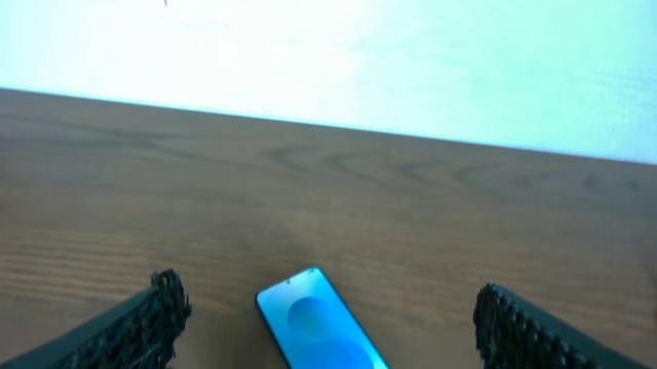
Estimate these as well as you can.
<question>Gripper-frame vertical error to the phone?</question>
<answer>189mm down.</answer>
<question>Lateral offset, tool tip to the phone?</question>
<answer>9mm to the left.</answer>
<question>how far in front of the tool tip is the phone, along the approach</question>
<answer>Around 143mm.</answer>
